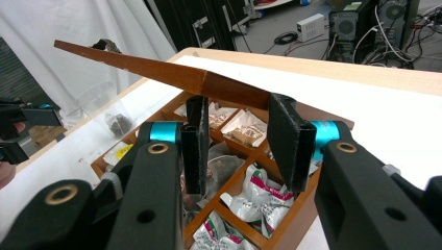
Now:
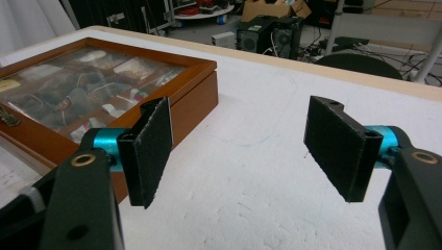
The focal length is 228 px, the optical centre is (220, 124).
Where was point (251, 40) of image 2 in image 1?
[348, 21]
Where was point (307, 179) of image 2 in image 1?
out of view
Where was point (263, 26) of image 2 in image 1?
[363, 2]
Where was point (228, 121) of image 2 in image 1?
hidden
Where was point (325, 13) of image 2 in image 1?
out of view
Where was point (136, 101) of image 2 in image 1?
[253, 184]
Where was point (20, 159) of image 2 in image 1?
hidden
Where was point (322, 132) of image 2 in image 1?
on the gripper
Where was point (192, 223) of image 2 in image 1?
out of view
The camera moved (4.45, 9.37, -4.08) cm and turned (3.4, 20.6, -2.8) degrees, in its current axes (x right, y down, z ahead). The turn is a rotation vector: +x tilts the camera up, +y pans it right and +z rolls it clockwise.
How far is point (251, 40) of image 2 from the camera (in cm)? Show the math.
Match in image 1: (348, 21)
Lens distortion: small
Without the rotation = (348, 21) rotated by (-3.4, -20.6, 2.8) degrees = (257, 52)
Disparity in y = 52 - 40 = 12 px
Pixels from centre = 52 - 124 = -72 px
Depth = (focal length · move down - pixels from centre · move ahead) / disparity = (228 · 9.37 - (-72) · (-4.08)) / 12 = (2136.36 - 293.76) / 12 = 1842.6 / 12 = 153.5 cm
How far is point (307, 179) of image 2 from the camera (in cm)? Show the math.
Match in image 1: out of view, so can't triangulate
Depth by eye ≈ 21.6 cm
